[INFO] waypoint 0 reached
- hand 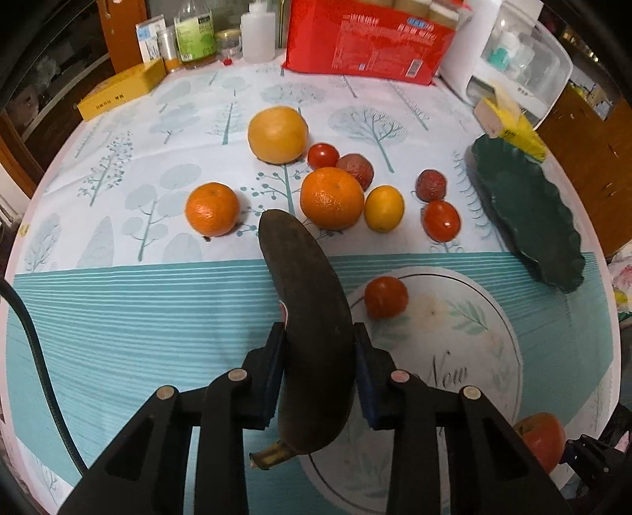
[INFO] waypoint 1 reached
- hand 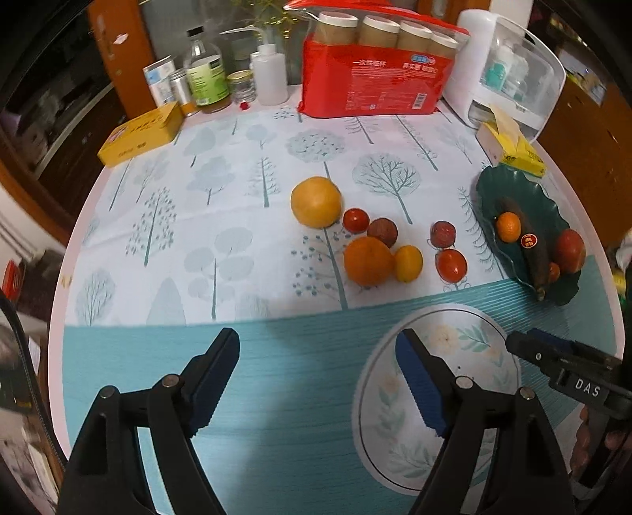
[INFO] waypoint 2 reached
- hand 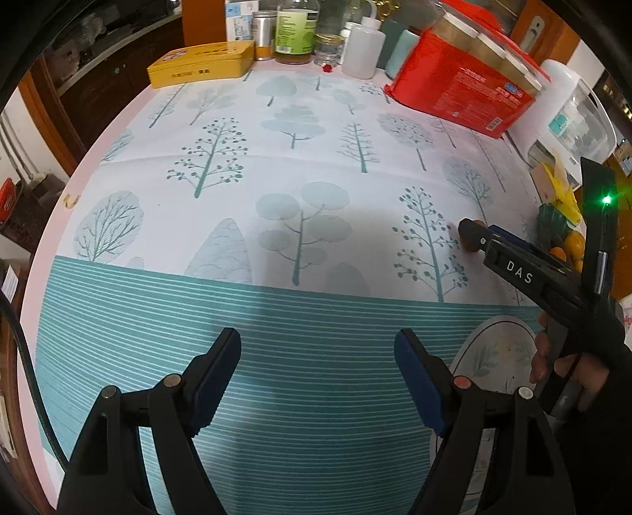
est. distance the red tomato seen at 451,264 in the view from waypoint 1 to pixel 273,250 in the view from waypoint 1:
0.186 meters
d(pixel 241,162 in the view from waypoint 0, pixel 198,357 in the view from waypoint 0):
0.170 meters
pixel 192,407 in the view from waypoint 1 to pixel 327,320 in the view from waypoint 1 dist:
0.167 meters
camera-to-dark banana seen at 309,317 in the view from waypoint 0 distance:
0.104 meters
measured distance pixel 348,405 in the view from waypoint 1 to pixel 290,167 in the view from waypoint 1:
0.288 meters
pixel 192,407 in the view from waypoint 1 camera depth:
0.063 meters
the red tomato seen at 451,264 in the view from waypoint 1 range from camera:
0.219 meters
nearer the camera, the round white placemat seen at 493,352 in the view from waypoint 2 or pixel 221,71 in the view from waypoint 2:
the round white placemat seen at 493,352 in the view from waypoint 2
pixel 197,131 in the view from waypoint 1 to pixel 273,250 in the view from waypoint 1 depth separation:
0.111 meters
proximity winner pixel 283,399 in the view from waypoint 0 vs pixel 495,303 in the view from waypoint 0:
pixel 283,399 in the view from waypoint 0
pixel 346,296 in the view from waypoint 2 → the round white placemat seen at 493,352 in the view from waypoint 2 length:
0.164 meters
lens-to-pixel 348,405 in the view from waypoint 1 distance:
0.188 meters
